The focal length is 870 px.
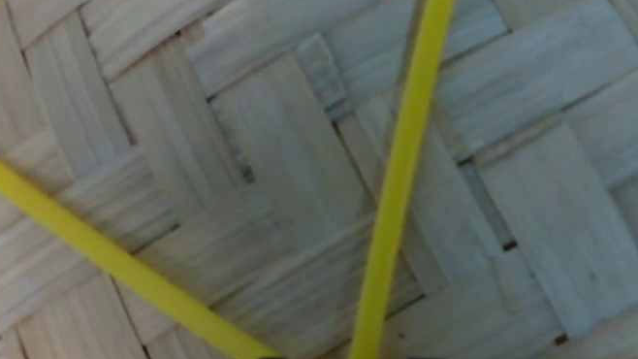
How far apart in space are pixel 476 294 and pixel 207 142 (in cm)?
4.7

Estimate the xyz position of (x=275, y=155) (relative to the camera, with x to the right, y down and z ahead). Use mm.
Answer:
(-7, -4, 135)

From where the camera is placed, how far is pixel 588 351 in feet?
0.407

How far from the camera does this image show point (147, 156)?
138mm

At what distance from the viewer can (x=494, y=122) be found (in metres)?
0.130

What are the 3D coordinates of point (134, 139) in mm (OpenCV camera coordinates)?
(-29, -6, 139)

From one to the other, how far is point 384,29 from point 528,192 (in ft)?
0.108

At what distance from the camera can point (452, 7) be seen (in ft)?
0.434

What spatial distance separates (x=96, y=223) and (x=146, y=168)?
0.012 m

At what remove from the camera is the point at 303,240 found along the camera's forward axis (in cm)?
13.3

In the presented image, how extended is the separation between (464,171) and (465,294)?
1.8 centimetres

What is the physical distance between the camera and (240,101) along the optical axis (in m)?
0.136

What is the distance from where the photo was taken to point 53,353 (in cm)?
13.7

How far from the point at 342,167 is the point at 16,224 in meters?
0.053

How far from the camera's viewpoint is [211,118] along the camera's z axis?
0.449 feet

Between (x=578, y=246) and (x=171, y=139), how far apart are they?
0.064m

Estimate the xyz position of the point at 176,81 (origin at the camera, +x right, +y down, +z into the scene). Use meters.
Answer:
(-0.022, -0.015, 0.139)

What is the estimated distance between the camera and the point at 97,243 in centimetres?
13.7
